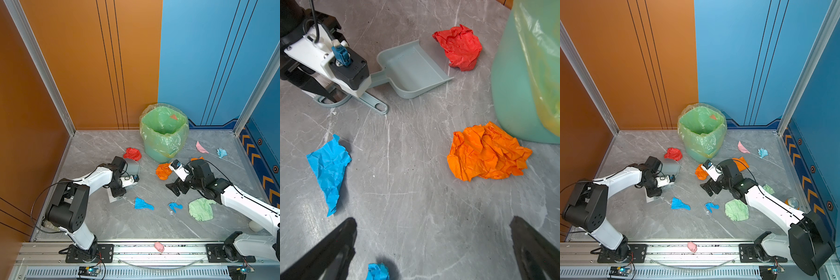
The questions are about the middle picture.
Operator: What is the dustpan located at (x=413, y=70)'s position relative to the fingertips, in the tool frame? Answer in centimeters.
Robot: Left 3.7cm, up 5.2cm, forward 28.9cm
